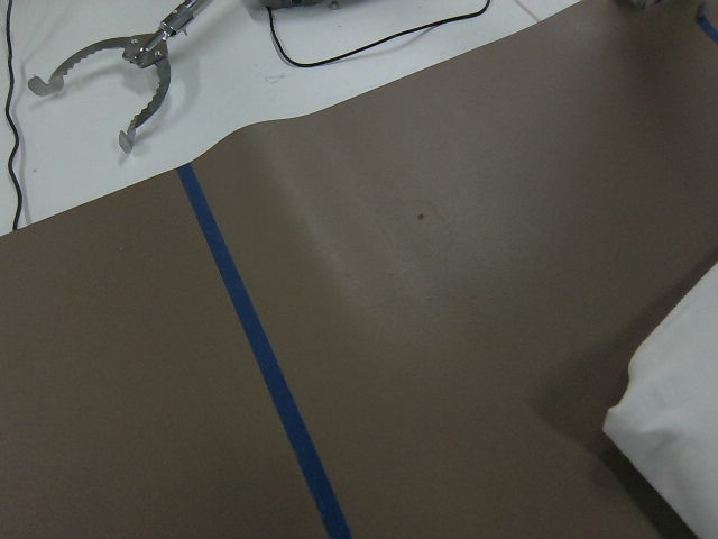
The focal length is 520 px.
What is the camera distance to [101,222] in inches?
13.30

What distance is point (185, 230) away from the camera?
33.2cm

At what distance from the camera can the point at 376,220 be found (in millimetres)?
329

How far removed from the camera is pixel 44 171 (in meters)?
0.500

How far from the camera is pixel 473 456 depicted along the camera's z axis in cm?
25.6

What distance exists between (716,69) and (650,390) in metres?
0.264

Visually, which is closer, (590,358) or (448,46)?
(590,358)

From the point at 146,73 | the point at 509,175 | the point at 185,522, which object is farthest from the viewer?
the point at 146,73

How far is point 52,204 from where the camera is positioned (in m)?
0.479

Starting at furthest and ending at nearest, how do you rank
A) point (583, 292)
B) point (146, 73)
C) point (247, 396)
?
point (146, 73), point (583, 292), point (247, 396)

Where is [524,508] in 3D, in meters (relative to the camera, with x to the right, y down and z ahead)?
(0.077, 0.110, 0.244)

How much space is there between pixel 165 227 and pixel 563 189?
0.839 feet

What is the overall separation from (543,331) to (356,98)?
0.702 ft

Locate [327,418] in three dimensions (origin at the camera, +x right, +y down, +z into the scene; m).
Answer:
(-0.017, 0.075, 0.269)

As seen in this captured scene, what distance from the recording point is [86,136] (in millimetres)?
520

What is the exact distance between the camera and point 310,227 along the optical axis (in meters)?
0.329

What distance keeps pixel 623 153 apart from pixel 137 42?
482 mm

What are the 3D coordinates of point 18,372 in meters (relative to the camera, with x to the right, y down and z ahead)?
(-0.190, 0.056, 0.290)

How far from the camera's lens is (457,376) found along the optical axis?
277 mm

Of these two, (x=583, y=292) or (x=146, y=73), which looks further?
(x=146, y=73)

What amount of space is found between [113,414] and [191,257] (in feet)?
0.327

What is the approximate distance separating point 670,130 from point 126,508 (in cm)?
39.9

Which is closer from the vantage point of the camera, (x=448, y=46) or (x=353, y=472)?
(x=353, y=472)
